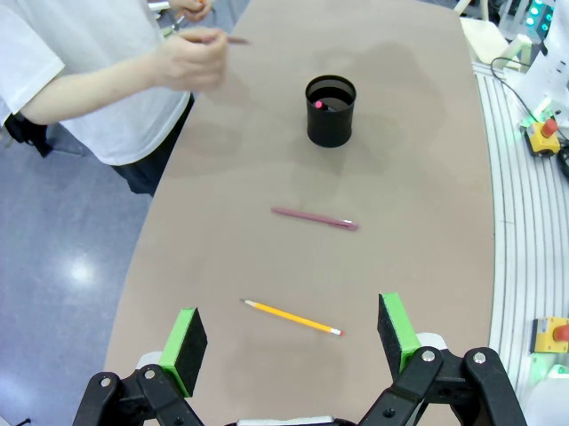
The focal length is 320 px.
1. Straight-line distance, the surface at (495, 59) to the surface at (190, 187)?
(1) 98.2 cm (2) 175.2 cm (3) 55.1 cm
1
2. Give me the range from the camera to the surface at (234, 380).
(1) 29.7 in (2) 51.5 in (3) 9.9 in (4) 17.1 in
4
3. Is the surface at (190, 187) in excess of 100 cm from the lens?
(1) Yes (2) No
2
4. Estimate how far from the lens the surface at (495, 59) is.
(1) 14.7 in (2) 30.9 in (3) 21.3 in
2
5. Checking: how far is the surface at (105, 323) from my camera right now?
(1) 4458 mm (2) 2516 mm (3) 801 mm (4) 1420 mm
4
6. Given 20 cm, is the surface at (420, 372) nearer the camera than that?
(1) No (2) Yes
2
